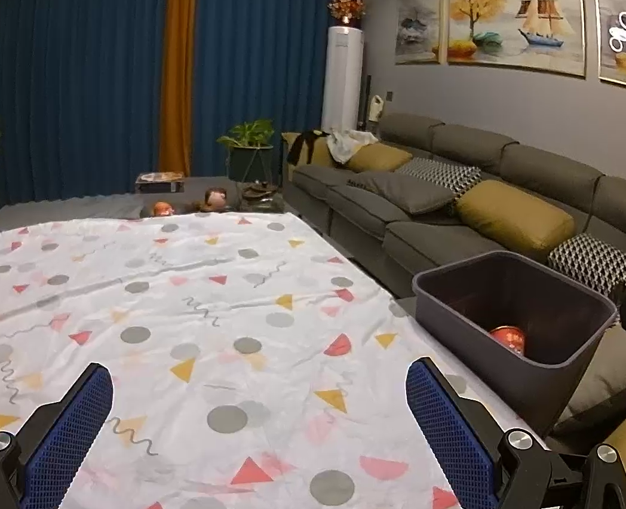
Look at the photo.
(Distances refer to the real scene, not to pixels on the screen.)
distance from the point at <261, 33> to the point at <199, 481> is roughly 11.7 feet
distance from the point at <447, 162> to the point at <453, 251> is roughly 3.7 feet
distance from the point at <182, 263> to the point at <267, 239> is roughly 0.5 feet
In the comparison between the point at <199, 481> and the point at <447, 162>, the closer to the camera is the point at <199, 481>.
